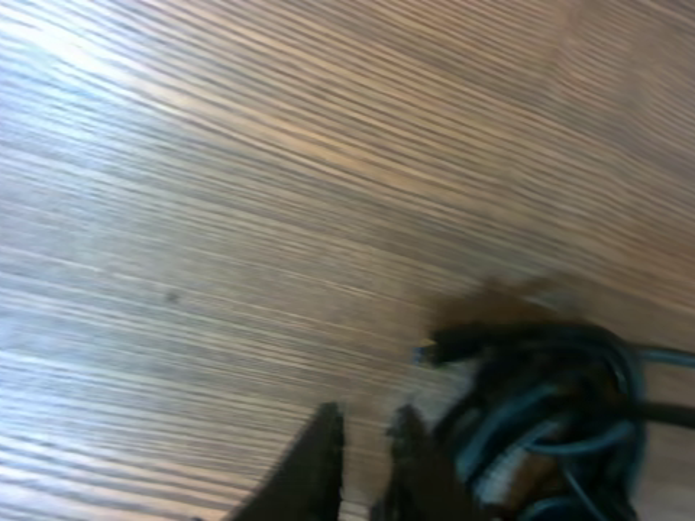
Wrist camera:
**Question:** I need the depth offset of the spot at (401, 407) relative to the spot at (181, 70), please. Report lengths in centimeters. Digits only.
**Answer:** 3.0

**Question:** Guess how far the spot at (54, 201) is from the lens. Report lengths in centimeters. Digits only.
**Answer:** 15.7

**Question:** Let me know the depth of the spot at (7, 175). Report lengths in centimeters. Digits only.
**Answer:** 15.4

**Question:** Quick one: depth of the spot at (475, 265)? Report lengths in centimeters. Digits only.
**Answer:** 17.9

